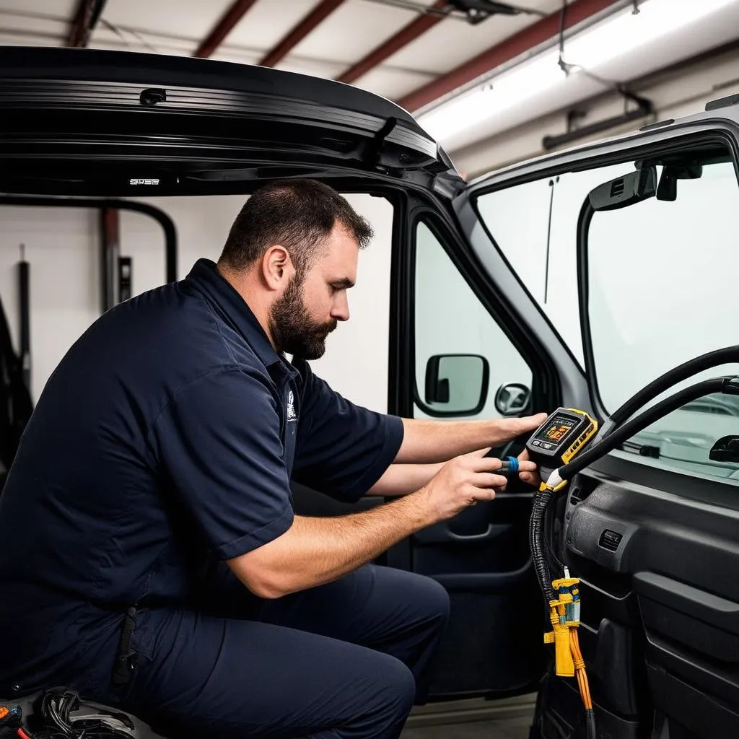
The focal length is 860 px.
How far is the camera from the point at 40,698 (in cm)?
150

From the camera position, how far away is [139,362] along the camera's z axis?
156 centimetres

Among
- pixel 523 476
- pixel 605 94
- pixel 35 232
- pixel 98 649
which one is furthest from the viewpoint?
pixel 605 94

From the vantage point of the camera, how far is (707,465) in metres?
1.64

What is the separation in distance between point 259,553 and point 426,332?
102 centimetres

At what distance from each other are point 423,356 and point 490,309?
0.23 m

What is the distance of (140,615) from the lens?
161cm

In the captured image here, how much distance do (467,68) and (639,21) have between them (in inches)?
88.3

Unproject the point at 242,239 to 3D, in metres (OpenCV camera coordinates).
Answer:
(-0.26, -0.27, 1.76)

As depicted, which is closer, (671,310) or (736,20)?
(671,310)

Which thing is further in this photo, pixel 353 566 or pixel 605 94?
pixel 605 94

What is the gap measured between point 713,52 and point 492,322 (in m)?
4.31

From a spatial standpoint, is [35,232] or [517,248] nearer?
[517,248]

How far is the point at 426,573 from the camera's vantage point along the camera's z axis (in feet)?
7.67

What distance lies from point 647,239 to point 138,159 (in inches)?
50.8

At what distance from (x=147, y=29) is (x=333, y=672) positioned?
578cm

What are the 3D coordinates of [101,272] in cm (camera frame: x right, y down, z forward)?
(-130, -47, 416)

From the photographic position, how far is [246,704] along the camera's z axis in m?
1.60

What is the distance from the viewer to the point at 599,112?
688 centimetres

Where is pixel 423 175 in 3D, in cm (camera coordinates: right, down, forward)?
(14, -49, 217)

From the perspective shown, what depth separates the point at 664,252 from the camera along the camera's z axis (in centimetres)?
226

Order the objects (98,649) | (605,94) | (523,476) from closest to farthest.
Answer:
(98,649), (523,476), (605,94)

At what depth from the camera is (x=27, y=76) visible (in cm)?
158
